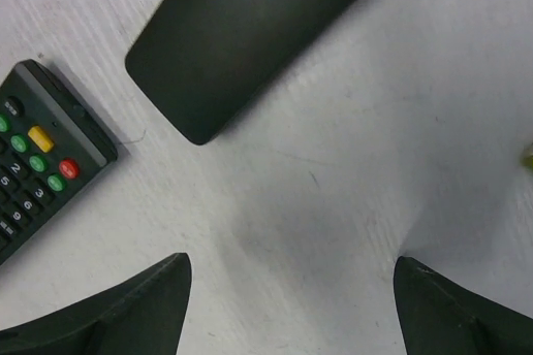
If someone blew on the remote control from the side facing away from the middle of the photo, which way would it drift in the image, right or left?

Right

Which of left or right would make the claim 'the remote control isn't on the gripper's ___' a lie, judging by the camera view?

Left

